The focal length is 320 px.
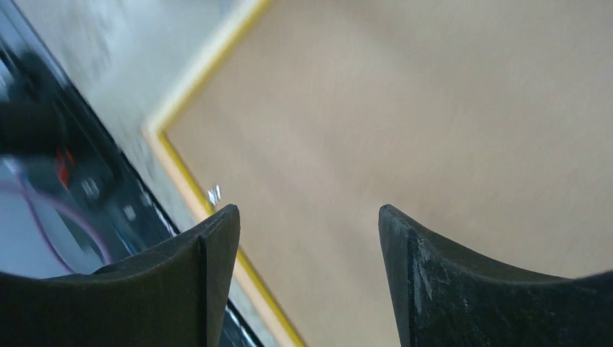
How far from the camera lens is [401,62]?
8.08 inches

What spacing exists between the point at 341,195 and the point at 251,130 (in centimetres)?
9.2

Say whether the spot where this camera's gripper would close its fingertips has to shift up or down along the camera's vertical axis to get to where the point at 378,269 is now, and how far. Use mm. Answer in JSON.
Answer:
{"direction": "down", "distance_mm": 51}

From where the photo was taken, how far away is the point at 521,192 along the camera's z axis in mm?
187

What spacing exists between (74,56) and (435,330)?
425 millimetres

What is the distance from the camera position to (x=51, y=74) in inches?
13.80

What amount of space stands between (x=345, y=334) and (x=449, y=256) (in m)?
0.19

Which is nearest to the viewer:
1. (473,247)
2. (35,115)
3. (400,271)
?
(400,271)

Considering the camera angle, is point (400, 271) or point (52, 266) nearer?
point (400, 271)

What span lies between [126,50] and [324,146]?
0.23 m

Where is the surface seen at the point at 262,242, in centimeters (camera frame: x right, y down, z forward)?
(-4.2, 5.4, 26.7)

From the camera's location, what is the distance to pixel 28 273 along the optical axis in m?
0.39

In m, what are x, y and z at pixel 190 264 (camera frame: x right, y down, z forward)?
(-0.035, 0.024, 0.089)

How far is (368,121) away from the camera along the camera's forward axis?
21.9cm

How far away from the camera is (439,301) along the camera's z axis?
7.9 cm

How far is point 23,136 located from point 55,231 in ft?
0.46

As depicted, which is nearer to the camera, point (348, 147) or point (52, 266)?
point (348, 147)

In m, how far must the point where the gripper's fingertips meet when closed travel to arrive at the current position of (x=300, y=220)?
0.10

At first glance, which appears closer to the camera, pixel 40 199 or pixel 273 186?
pixel 273 186

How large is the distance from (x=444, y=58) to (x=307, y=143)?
0.356ft

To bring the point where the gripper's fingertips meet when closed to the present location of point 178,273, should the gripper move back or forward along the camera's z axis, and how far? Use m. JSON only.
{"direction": "back", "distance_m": 0.069}

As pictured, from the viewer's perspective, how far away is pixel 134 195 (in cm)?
32.2

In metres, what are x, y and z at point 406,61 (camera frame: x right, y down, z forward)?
(0.061, -0.077, 0.204)

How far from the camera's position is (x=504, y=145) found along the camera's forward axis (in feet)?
0.62

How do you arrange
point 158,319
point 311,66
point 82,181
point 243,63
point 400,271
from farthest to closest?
point 82,181 > point 243,63 > point 311,66 > point 400,271 > point 158,319

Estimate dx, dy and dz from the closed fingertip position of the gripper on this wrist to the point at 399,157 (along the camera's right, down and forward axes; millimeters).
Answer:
(61, -30, 63)

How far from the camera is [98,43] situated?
1.052ft
